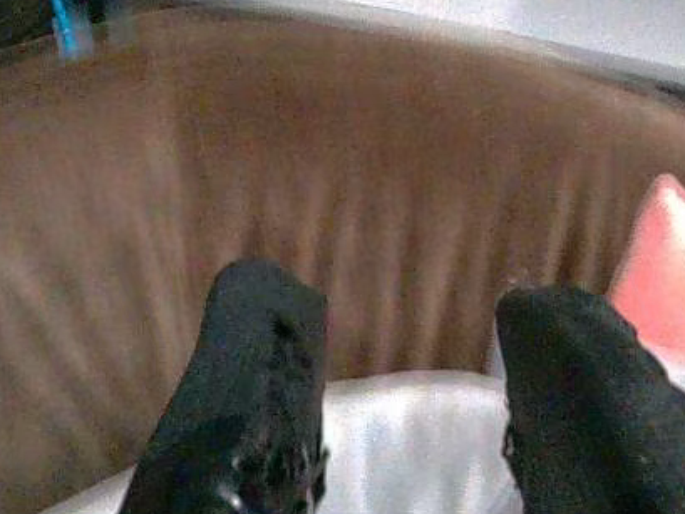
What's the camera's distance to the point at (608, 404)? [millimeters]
68 mm
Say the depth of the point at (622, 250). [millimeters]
482 mm
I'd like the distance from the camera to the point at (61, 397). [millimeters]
472 mm
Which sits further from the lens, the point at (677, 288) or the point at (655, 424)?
the point at (677, 288)
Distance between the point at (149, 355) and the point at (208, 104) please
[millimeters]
187 mm
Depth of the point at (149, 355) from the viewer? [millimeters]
498 mm
